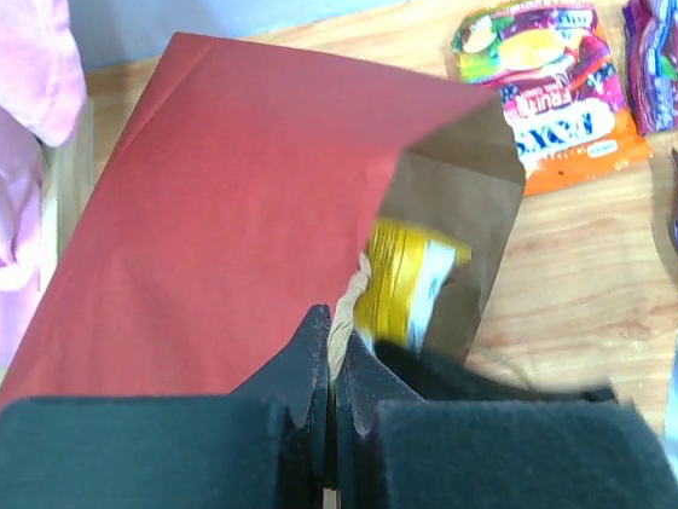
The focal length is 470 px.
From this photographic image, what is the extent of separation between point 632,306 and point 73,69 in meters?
0.436

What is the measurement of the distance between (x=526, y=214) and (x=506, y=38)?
152 millimetres

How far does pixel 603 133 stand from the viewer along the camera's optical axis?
400 millimetres

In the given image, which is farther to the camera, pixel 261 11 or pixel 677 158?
pixel 261 11

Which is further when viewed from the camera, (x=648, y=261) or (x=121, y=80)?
(x=121, y=80)

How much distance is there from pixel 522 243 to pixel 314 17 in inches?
11.74

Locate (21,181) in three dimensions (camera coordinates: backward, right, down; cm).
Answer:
(-36.6, -25.0, -5.7)

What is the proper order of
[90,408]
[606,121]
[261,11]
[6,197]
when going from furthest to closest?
1. [261,11]
2. [606,121]
3. [6,197]
4. [90,408]

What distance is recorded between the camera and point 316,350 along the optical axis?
0.108 m

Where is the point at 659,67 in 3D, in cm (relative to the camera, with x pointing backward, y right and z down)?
(-39.0, 26.4, -15.4)

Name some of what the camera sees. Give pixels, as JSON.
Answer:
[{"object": "paper bag", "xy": [218, 209]}]

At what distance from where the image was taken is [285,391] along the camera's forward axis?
8.4 centimetres

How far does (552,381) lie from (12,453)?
411 mm

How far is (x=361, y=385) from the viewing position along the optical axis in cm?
8.8

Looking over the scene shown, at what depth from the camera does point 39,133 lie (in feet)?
0.915

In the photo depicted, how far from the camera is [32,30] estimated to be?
245 millimetres

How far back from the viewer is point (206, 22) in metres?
0.458

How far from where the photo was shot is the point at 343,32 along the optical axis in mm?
468
